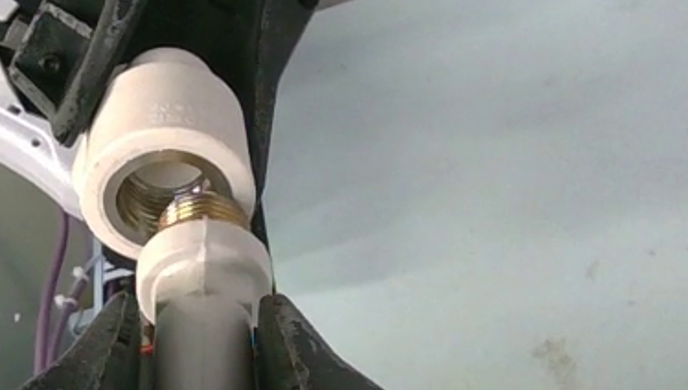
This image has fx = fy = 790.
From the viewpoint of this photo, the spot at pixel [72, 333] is 58.3 cm away.
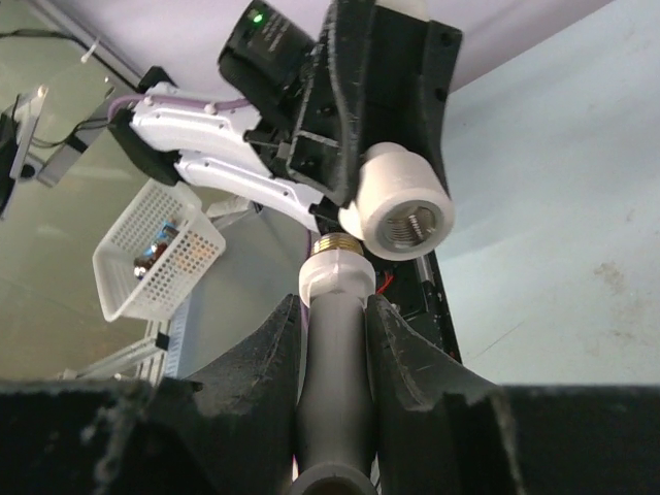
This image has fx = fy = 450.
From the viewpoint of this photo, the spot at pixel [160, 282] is 78.9 cm away.
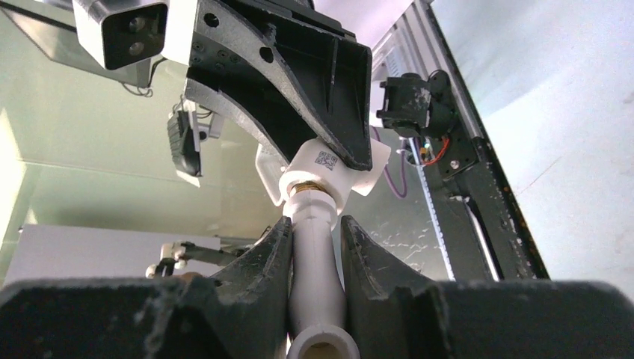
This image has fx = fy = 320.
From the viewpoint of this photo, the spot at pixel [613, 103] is 37.4 cm away.
